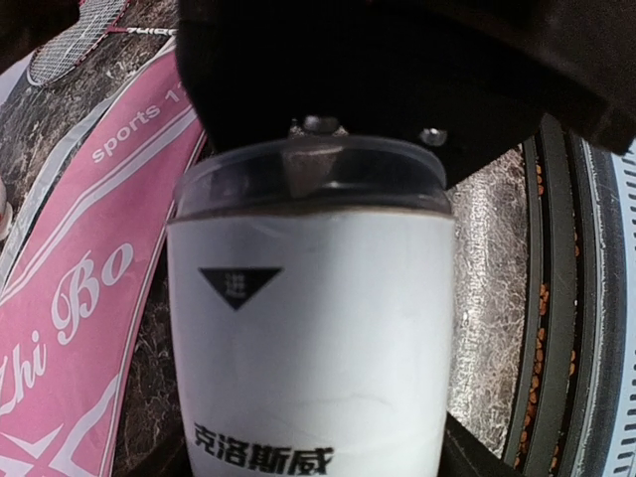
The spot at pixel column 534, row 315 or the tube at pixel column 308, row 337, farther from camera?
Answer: spot at pixel column 534, row 315
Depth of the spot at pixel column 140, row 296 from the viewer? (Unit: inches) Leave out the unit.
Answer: 9
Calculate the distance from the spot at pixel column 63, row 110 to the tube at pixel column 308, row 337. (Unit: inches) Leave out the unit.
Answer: 17
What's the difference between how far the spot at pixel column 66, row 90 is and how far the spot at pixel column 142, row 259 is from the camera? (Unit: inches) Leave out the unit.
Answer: 4
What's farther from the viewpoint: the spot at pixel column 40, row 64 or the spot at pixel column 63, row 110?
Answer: spot at pixel column 40, row 64
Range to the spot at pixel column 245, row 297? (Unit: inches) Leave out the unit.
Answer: 2
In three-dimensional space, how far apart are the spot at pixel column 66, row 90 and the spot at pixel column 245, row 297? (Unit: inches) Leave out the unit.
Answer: 18
